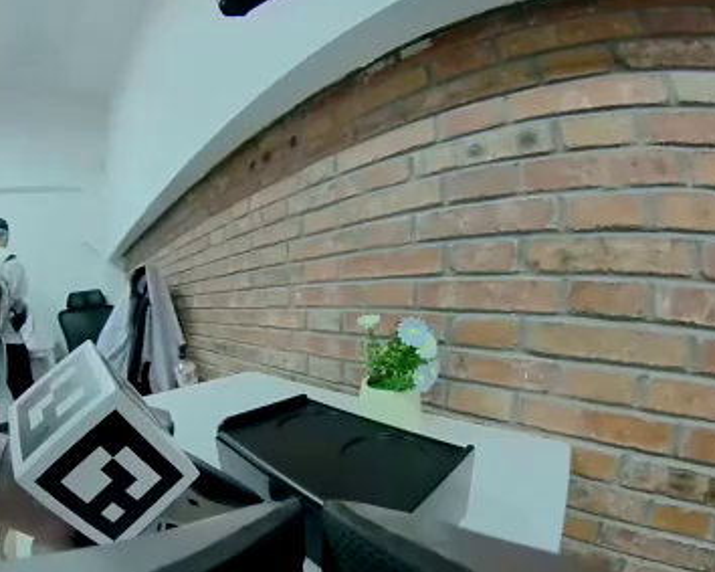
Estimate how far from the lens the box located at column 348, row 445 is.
27.9 centimeters

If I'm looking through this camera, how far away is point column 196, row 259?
121.1 centimeters

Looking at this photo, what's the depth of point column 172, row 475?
10.9 centimeters

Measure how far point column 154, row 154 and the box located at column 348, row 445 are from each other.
147.1 centimeters

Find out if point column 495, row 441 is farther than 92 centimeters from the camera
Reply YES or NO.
NO

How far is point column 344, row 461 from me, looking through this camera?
24.8 centimeters

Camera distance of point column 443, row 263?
53.4 centimeters

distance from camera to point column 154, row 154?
116.0 centimeters

